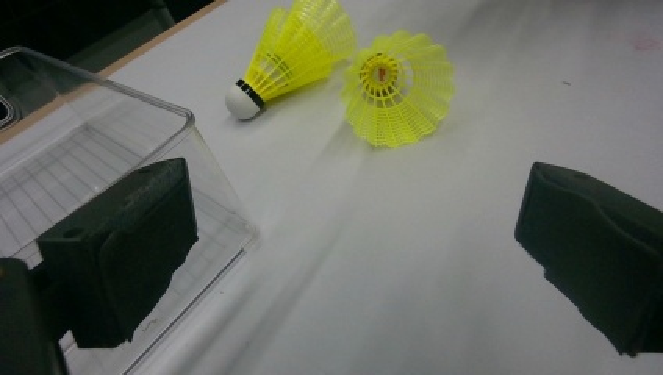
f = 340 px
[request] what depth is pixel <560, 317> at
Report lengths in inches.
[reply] The estimated depth of pixel <560, 317> from the camera is 5.1 in.
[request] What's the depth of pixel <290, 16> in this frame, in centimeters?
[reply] Pixel <290, 16> appears at a camera distance of 25.1 cm.
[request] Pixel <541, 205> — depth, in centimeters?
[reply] Pixel <541, 205> is at a depth of 7.5 cm.
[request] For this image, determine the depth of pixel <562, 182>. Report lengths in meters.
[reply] Looking through the camera, pixel <562, 182> is about 0.071 m away.
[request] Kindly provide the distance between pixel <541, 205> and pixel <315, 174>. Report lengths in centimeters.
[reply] The 3D distance between pixel <541, 205> and pixel <315, 174> comes to 14.8 cm.
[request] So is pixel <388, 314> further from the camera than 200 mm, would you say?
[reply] nope
